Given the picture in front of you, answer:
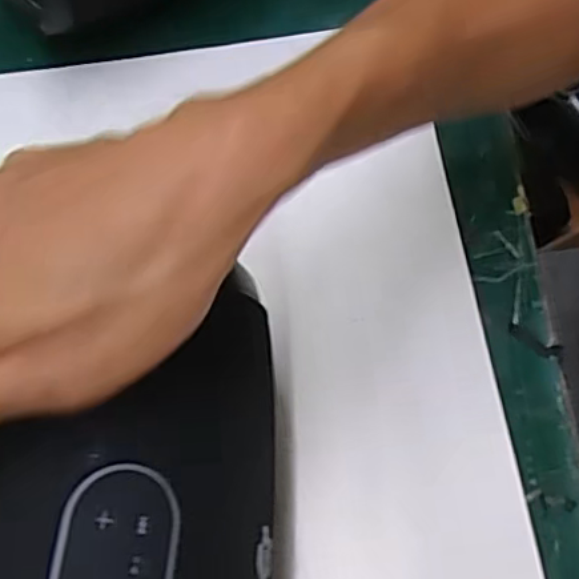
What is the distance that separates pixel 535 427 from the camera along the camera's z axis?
0.377m

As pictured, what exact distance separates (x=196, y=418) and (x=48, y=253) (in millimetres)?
159

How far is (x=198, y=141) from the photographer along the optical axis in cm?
23.4

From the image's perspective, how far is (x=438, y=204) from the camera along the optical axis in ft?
1.307

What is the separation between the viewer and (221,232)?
9.05 inches

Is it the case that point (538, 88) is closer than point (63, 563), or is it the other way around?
point (63, 563)

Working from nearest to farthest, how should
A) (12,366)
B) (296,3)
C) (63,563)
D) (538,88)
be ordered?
(12,366), (63,563), (538,88), (296,3)

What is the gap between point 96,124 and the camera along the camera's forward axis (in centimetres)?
48.1

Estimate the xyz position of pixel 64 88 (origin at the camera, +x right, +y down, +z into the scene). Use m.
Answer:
(-0.148, -0.133, 0.477)

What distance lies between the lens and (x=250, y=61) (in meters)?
0.477

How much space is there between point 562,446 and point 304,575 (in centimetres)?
13.7

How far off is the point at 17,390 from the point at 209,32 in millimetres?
317

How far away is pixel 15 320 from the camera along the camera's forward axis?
220mm

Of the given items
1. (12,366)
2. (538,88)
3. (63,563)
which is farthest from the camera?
(538,88)

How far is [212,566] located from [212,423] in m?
0.060

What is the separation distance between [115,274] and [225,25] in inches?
11.97

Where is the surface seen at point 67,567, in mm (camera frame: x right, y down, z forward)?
(-70, 86, 247)

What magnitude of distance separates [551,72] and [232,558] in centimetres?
25.8

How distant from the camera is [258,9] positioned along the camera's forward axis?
47.5 centimetres

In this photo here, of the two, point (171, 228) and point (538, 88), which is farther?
point (538, 88)

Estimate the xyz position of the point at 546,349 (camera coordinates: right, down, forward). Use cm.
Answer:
(13.3, 2.9, 39.0)

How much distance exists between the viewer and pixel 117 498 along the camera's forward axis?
0.258m

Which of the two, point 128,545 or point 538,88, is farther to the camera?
point 538,88
